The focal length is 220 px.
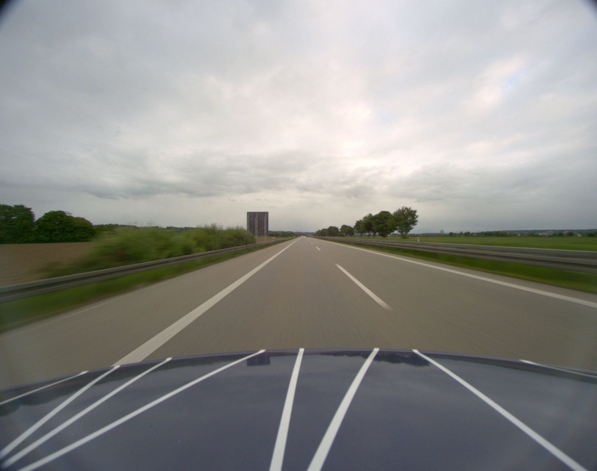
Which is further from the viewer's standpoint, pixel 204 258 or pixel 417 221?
pixel 417 221

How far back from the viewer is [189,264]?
37.8 feet

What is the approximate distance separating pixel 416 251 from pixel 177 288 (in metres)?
14.0

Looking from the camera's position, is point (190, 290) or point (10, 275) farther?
point (10, 275)

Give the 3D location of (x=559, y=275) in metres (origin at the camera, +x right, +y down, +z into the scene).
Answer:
(7.77, 1.20, 6.41)

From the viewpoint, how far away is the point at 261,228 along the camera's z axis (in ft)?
150

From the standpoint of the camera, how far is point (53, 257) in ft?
124

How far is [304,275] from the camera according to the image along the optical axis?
9.26 metres

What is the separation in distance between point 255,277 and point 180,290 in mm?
2763

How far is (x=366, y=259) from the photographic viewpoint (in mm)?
13939

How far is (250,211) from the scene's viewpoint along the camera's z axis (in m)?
45.9

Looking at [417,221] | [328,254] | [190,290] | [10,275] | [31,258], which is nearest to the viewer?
[190,290]

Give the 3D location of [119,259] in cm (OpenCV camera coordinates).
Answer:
(-980, 129, 1229)

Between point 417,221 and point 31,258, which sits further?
point 417,221

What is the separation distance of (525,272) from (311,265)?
8423 millimetres

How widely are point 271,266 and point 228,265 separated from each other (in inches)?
114

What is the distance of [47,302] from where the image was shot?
5498mm

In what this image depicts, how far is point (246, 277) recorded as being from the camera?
9.09 m

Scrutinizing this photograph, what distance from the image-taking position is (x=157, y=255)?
44.4ft

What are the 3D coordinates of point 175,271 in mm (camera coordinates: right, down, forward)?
(-5544, 1613, 10046)

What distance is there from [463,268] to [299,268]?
23.2ft

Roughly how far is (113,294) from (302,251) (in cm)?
1657

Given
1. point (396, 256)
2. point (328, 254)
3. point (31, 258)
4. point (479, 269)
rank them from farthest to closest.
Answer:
point (31, 258) → point (328, 254) → point (396, 256) → point (479, 269)
